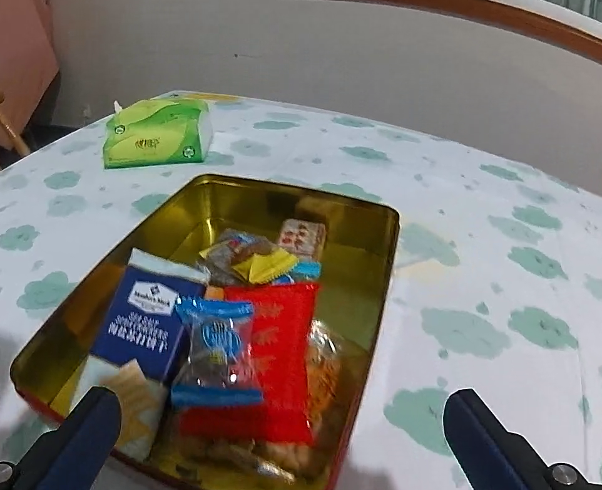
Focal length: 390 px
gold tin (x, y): 255,205
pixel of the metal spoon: No metal spoon in view.
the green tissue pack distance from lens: 43.4 cm.
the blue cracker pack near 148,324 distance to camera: 19.2 cm.
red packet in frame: Yes.
